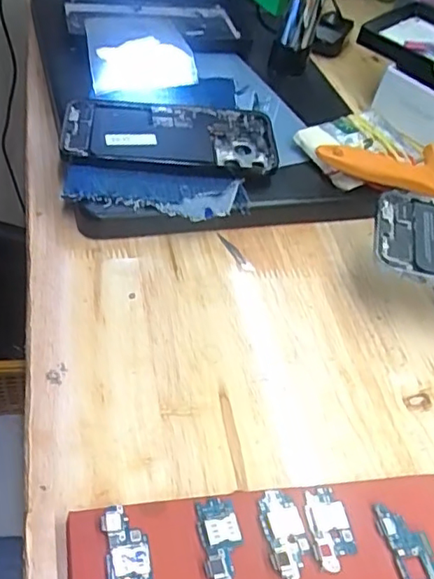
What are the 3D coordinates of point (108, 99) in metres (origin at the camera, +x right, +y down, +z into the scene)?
(-0.086, -0.148, 0.439)

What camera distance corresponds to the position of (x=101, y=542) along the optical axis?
0.248 m

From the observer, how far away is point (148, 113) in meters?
0.428

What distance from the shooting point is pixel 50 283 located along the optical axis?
35.0 centimetres

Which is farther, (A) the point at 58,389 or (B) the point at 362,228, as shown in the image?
(B) the point at 362,228

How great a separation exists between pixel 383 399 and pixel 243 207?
15.6 centimetres

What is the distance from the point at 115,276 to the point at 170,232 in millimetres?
57

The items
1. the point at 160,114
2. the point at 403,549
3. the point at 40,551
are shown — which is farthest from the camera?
the point at 160,114

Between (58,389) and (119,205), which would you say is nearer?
(58,389)

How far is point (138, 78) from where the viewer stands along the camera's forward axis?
0.456 m

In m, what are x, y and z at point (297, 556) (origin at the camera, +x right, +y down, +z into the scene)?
(0.037, 0.124, 0.261)

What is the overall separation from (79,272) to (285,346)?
140mm

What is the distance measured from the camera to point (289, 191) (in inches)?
16.33

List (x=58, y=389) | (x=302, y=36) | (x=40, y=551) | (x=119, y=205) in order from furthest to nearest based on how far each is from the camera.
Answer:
(x=302, y=36), (x=119, y=205), (x=58, y=389), (x=40, y=551)

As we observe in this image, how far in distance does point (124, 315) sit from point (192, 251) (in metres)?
0.076

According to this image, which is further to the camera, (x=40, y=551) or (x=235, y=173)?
(x=235, y=173)

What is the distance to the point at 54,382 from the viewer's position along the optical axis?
0.996ft

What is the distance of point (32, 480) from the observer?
26.5 centimetres

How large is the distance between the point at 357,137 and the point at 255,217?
107mm

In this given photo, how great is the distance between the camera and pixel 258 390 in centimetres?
32.9

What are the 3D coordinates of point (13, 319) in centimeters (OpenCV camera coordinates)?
(-35.7, 5.3, 94.6)

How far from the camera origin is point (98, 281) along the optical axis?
14.06 inches

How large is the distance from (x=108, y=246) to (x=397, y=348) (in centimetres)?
19.9
